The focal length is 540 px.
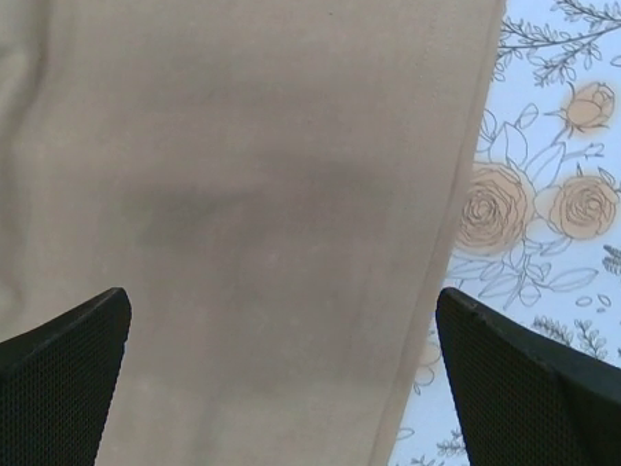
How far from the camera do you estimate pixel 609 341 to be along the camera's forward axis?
235 mm

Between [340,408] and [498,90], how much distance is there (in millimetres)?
146

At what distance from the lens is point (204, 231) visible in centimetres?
21.6

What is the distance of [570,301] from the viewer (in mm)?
231

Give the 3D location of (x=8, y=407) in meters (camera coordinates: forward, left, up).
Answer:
(0.083, 0.048, -0.028)

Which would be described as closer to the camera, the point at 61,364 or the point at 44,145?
the point at 61,364

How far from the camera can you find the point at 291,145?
0.692 ft

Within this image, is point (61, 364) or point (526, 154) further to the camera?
point (526, 154)

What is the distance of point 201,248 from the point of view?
0.218 meters

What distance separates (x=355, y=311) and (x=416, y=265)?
0.104 feet

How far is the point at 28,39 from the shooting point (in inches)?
7.77

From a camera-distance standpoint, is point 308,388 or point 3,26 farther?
point 308,388

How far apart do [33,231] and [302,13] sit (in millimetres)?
137

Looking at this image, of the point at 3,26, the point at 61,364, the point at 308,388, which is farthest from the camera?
the point at 308,388

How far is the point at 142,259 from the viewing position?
0.713 feet

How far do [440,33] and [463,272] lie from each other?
0.095 m

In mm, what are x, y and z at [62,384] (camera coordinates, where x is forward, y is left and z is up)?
(103, 48, -30)

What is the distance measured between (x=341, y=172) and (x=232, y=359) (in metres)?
0.091

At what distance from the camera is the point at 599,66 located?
8.33 inches

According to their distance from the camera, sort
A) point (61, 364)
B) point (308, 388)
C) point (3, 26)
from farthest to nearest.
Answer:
point (308, 388), point (3, 26), point (61, 364)

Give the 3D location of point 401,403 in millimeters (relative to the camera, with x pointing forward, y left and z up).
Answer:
(236, -39, -74)

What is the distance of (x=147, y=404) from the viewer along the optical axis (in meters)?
0.230

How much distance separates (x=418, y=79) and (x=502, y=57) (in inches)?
1.30
